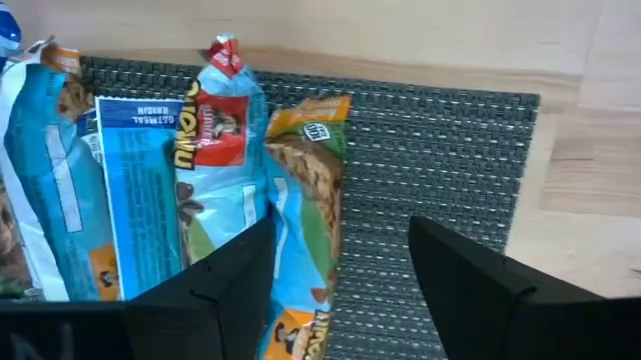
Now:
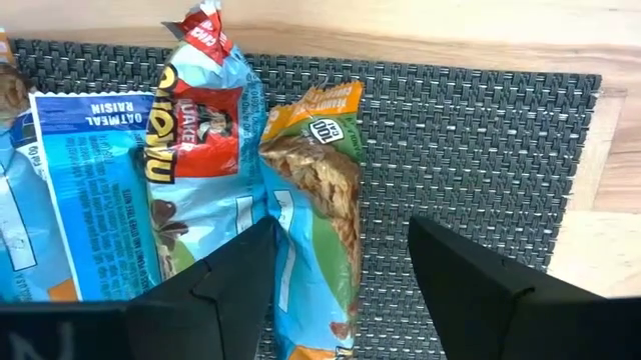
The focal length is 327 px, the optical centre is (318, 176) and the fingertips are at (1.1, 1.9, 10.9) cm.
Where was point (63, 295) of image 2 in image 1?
[102, 257]
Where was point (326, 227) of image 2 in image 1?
[312, 207]
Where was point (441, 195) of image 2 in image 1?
[409, 190]
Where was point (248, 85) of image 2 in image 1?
[254, 95]
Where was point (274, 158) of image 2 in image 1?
[274, 149]
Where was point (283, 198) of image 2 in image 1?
[280, 184]
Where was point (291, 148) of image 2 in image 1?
[288, 142]
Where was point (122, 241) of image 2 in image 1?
[152, 214]
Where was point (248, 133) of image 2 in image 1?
[253, 133]
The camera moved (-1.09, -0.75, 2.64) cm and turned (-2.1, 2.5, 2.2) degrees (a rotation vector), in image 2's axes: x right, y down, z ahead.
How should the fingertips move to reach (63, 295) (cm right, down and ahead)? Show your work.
Match in image 1: (102, 257)
Lens distortion: small
Corrected for the turn = (102, 257) rotated by (2.1, -2.5, -2.2) degrees = (86, 255)
Shift in y = 255 - 295 = -40 px
Pixels from centre = 255 - 176 = 79 px
Depth = (focal length * move down - pixels from centre * move ahead) / shift = (327 * (-0.75) - 79 * 2.64) / (-40) = (-245.25 - 208.56) / (-40) = -453.81 / (-40) = 11.3 cm
Right of the camera = (x - centre x) * depth / focal length = (63 - 318) * 11.3 / 327 = -8.8 cm
Down from the camera = (y - centre y) * depth / focal length = (295 - 176) * 11.3 / 327 = 4.1 cm
From the fingertips = (right, down, depth) - fingertips = (-8.8, 4.1, 11.3) - (1.1, 1.9, 10.9) = (-9.9, 2.2, 0.4) cm
Between the fingers? no
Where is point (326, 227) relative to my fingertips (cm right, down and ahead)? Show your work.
Match in image 1: (312, 207)
Lens distortion: small
Corrected for the turn = (312, 207) rotated by (2.1, -2.5, -2.2) degrees = (299, 195)
Shift in y = 195 - 227 = -32 px
Pixels from centre = 195 - 176 = 19 px
Depth = (focal length * move down - pixels from centre * move ahead) / shift = (327 * (-0.75) - 19 * 2.64) / (-32) = (-245.25 - 50.16) / (-32) = -295.41 / (-32) = 9.2 cm
Right of the camera = (x - centre x) * depth / focal length = (326 - 318) * 9.2 / 327 = 0.2 cm
Down from the camera = (y - centre y) * depth / focal length = (227 - 176) * 9.2 / 327 = 1.4 cm
From the fingertips = (right, down, depth) - fingertips = (0.2, 1.4, 9.2) - (1.1, 1.9, 10.9) = (-0.9, -0.5, -1.7) cm
Between the fingers? yes
